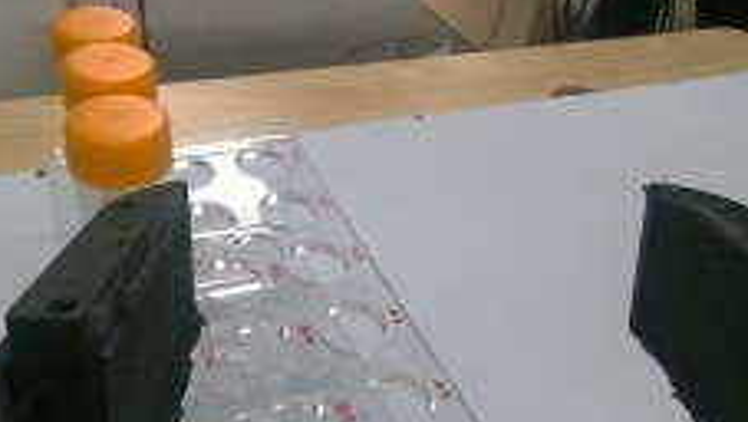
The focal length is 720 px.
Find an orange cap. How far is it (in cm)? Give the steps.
Pixel: (116, 123)
Endpoints: (67, 143), (169, 143)
Apparent span = 169 − 67 = 102 px
Physical span ≈ 2.0 cm
Depth = focal length × physical span / apparent span = 720 × 2.0 / 102 = 14.1 cm
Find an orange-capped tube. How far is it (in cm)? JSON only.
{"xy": [84, 24], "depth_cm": 17.5}
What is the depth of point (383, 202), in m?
0.337
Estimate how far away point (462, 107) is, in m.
0.462
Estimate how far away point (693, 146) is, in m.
0.415
